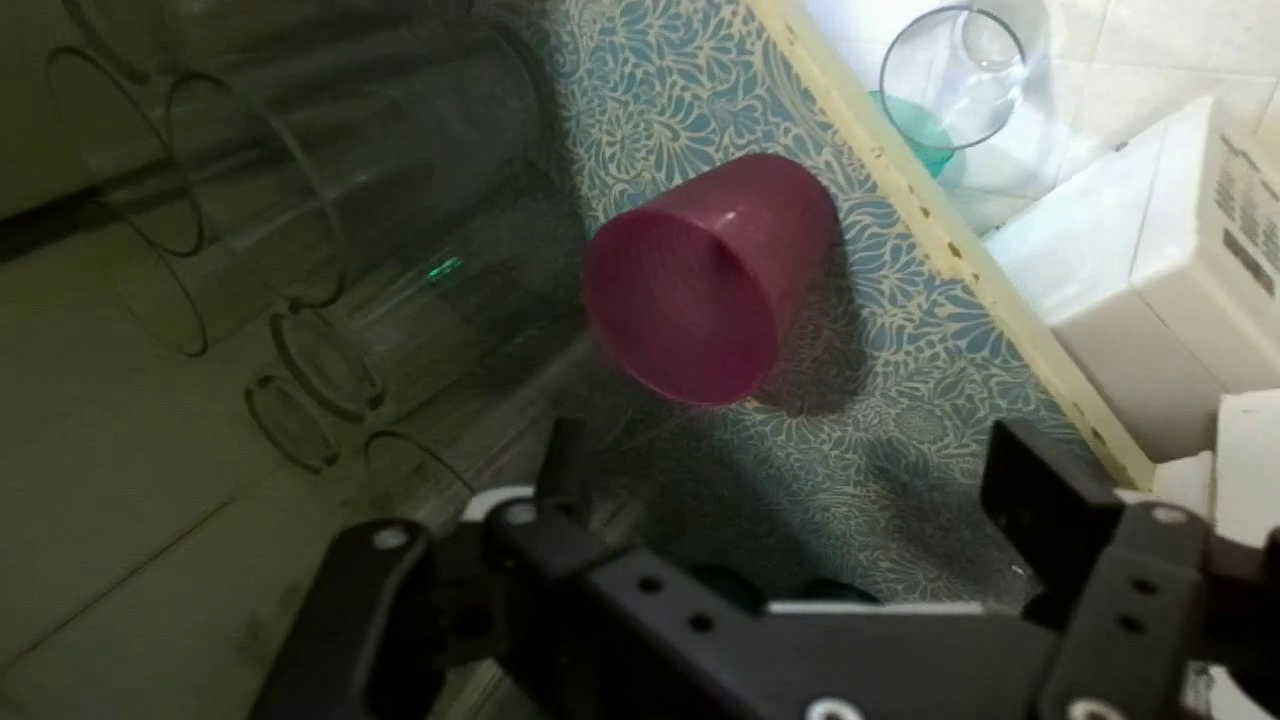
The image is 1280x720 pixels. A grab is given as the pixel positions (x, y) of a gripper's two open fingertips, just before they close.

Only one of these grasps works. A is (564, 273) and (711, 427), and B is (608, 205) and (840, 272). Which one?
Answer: B

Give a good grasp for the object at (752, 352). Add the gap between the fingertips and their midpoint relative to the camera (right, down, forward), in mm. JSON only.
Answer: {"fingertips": [[641, 174], [814, 343]], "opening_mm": 90, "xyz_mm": [31, -39, 273]}

